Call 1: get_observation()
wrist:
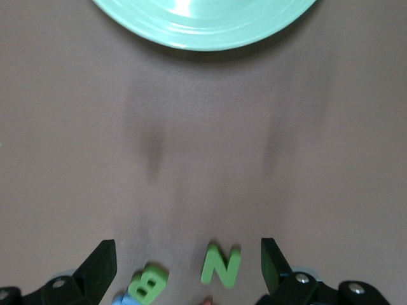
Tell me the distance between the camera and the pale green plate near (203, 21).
approx. 17.8 centimetres
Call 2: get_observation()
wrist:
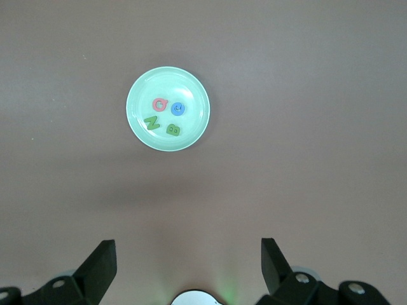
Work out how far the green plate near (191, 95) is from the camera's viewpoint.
approx. 59.6 centimetres
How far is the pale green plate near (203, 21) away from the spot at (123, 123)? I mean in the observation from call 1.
approx. 9.9 centimetres
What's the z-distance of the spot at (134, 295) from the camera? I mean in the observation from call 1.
approx. 21.3 centimetres
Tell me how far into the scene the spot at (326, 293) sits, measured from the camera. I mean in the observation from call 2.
approx. 10.0 centimetres
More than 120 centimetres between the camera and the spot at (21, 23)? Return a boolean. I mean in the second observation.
false
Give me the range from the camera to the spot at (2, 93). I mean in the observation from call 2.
approx. 60.1 centimetres
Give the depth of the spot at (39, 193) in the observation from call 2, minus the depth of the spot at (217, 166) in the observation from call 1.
44.5 centimetres
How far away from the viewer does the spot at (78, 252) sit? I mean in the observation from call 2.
approx. 68.1 centimetres
